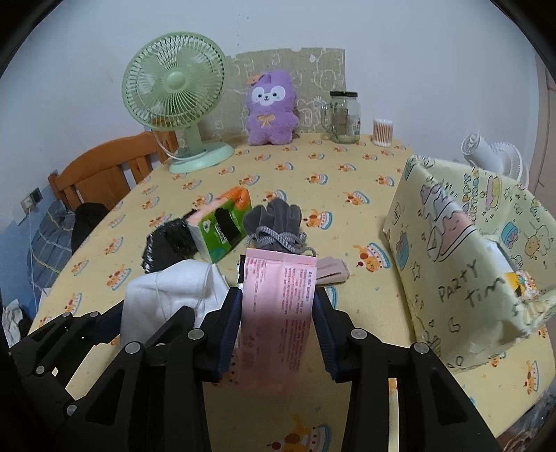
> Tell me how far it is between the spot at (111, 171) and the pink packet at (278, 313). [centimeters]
94.2
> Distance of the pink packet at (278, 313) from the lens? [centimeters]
11.0
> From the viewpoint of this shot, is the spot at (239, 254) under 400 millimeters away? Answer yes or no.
yes
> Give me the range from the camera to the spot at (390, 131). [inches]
17.8
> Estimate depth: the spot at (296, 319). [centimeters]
11.1
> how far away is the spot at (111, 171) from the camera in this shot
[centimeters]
66.3
